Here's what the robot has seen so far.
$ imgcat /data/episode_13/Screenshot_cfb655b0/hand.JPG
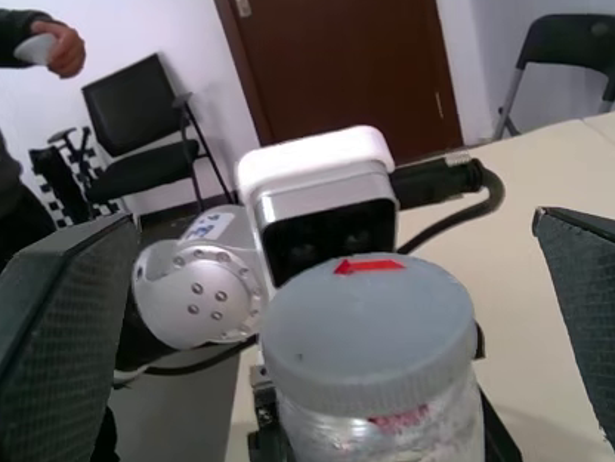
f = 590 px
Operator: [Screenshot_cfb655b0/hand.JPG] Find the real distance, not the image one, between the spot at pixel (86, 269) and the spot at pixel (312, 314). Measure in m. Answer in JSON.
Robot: {"value_m": 0.074}
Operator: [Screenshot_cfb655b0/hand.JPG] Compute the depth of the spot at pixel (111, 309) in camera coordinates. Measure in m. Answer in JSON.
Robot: {"value_m": 0.089}
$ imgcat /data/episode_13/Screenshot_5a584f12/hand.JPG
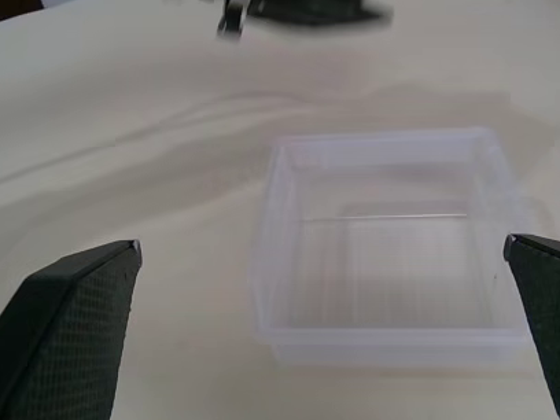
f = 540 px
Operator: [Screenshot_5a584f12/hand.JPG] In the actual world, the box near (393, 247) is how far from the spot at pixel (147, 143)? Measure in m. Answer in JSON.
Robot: {"value_m": 0.198}
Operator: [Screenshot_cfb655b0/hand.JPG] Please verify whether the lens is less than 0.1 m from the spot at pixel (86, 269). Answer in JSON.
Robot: {"value": true}
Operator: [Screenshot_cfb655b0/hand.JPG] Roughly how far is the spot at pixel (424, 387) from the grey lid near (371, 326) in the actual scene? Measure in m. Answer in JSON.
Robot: {"value_m": 0.019}
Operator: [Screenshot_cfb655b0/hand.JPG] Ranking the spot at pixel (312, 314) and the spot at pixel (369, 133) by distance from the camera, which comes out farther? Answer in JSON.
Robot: {"value": "spot at pixel (369, 133)"}
